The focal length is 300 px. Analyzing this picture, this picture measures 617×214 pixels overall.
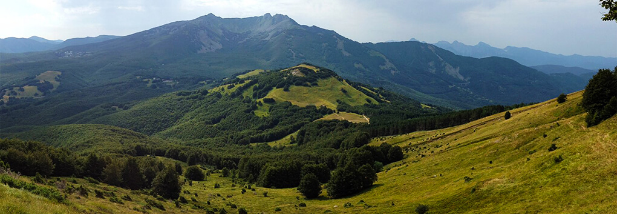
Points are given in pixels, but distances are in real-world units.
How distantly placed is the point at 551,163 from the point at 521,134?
24.2 metres

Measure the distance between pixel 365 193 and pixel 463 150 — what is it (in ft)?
85.9

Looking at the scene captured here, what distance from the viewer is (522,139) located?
5925cm

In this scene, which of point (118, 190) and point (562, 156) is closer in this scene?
point (562, 156)

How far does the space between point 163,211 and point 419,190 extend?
153ft

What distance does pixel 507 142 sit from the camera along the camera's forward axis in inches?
2442

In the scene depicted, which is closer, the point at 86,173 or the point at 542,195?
the point at 542,195

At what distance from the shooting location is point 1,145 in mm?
71312

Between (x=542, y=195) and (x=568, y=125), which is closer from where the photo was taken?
(x=542, y=195)

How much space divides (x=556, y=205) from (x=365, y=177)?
4962 cm

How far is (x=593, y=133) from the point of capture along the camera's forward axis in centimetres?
4353

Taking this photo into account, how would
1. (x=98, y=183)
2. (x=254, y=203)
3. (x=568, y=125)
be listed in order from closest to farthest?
(x=568, y=125) < (x=98, y=183) < (x=254, y=203)

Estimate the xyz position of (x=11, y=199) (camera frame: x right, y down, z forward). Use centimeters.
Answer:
(-2377, 737, 2405)

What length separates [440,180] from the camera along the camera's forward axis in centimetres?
5812

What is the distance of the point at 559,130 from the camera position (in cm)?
5403

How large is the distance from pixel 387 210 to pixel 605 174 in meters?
28.6

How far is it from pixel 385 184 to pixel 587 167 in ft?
138

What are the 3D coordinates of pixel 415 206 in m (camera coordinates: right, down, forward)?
(16.97, 15.77, 47.72)

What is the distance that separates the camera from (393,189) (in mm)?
66062

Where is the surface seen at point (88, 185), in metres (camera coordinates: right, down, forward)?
(-43.06, 15.40, 58.78)

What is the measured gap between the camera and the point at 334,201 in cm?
7412

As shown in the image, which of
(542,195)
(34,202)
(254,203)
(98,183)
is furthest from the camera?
(254,203)

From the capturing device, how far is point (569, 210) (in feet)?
95.4
